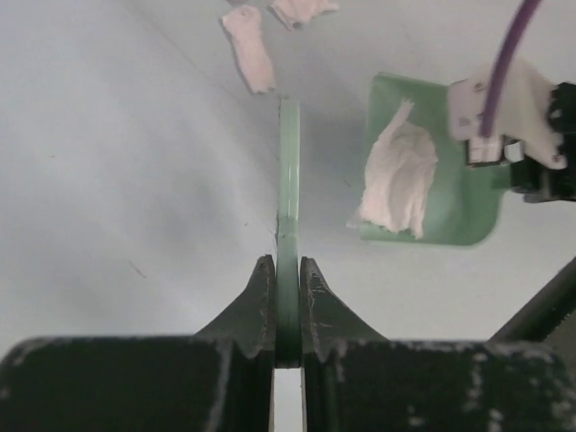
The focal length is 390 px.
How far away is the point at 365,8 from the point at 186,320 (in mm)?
390

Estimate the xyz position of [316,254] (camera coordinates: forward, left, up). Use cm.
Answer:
(41.5, -3.0, -4.2)

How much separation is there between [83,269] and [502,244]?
1.495 ft

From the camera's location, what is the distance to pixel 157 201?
406 millimetres

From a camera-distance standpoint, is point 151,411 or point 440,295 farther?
point 440,295

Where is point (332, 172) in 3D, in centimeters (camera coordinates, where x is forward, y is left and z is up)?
(41.7, -4.9, 4.8)

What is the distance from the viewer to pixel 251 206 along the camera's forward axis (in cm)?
41.1

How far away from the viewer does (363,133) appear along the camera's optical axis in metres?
0.42

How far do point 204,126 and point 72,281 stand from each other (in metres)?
0.21

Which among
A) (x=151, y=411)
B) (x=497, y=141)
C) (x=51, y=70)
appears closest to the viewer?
(x=151, y=411)

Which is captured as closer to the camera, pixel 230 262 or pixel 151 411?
pixel 151 411

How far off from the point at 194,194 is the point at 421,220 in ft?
0.75

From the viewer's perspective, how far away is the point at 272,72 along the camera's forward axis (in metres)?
0.41

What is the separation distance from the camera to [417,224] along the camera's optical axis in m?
0.32

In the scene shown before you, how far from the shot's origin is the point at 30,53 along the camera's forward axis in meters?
0.40

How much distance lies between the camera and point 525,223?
43.0 centimetres

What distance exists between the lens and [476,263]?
0.43 meters
